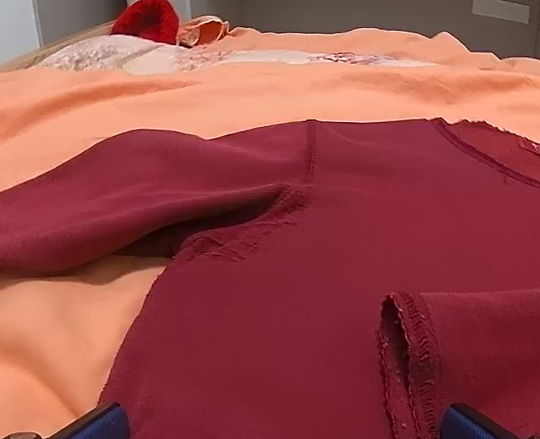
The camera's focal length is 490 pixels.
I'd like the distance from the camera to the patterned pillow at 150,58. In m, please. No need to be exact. About 0.82 m.
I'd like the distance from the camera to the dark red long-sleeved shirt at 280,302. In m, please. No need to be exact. 0.20 m from the camera.
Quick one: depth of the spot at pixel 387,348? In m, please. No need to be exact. I'd say 0.17 m.
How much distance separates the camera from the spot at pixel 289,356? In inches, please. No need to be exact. 7 in from the camera.
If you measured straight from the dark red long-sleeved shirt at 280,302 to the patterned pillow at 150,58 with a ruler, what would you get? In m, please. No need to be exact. They're about 0.74 m apart.
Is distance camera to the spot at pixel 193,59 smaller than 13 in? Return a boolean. false
